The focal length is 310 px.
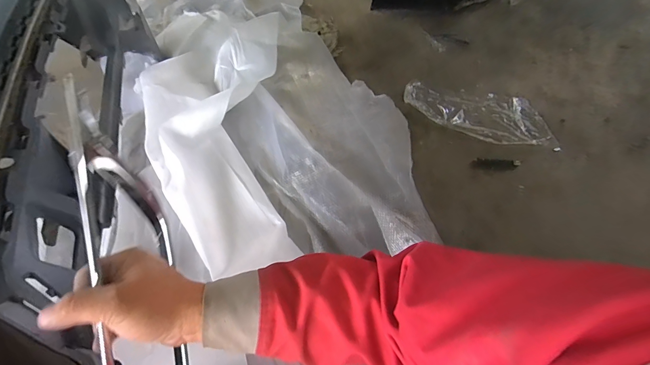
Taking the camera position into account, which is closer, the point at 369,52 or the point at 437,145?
the point at 437,145

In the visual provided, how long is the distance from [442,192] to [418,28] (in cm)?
90.1

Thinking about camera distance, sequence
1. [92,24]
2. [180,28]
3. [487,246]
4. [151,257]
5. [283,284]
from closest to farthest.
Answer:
[151,257] < [283,284] < [92,24] < [487,246] < [180,28]

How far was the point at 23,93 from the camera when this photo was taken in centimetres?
45.1

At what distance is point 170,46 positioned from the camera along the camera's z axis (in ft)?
4.868

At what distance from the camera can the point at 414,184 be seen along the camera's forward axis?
41.60 inches

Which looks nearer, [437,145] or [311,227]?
[311,227]

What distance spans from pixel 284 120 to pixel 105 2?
0.602 meters

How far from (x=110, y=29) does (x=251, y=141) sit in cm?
52.7

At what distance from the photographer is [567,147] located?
1.107 m

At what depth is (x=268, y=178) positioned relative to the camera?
1.060 metres

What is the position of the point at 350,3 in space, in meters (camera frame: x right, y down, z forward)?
(0.139, -0.961, 1.692)

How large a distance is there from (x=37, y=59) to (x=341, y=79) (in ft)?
3.477

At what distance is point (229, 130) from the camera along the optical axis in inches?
47.57

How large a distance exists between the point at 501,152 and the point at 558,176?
0.617 ft

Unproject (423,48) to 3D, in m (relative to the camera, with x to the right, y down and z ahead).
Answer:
(0.469, -0.635, 1.495)

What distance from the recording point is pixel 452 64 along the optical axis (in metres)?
1.433

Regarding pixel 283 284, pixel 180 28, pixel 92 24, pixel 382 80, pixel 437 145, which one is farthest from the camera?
pixel 180 28

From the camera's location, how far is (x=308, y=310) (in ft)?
0.986

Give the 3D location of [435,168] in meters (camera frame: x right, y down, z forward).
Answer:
(0.383, -0.049, 1.087)

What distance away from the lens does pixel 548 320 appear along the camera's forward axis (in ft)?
0.617

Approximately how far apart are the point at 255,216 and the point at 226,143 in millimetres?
341
